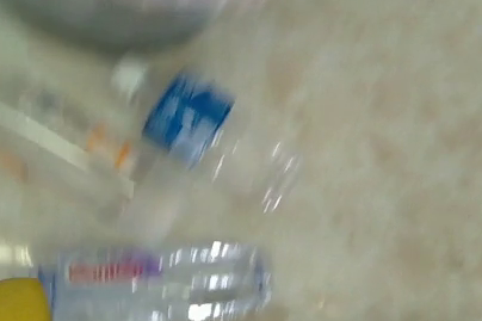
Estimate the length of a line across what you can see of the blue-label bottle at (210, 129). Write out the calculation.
Real span: about 18.3 cm
Endpoints: (116, 69), (293, 182)
Apparent span = sqrt((293 - 116)^2 + (182 - 69)^2) = 210 px
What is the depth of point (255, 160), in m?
0.423
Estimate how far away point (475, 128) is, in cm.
53.4
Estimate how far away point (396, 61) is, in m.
0.505
